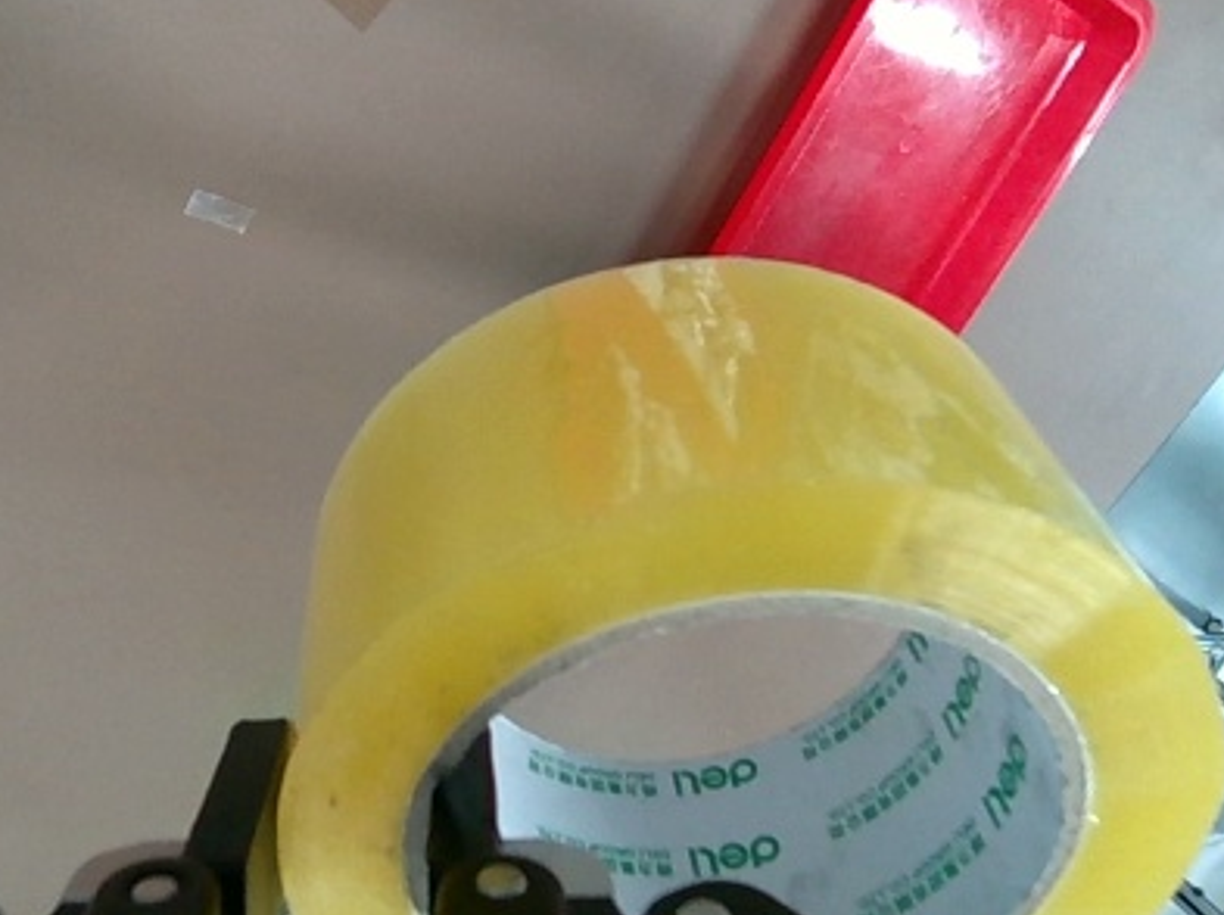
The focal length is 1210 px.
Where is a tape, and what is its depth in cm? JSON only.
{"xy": [708, 530], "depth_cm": 11.6}
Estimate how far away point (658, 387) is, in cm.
12.8
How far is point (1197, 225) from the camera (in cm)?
100.5
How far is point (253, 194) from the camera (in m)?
0.54
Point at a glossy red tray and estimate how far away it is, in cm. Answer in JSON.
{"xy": [991, 42], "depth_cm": 72.2}
